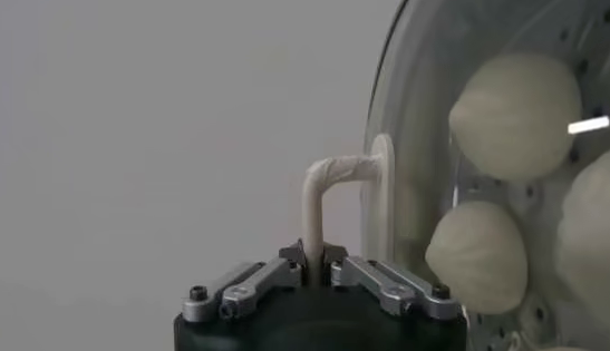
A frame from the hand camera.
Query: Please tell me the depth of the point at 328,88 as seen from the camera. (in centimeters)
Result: 53.3 cm
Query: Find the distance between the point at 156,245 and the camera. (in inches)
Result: 18.0 in
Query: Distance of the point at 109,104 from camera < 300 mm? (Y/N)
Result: N
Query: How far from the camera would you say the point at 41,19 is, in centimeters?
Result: 48.6 cm
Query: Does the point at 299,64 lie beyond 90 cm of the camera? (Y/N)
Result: N
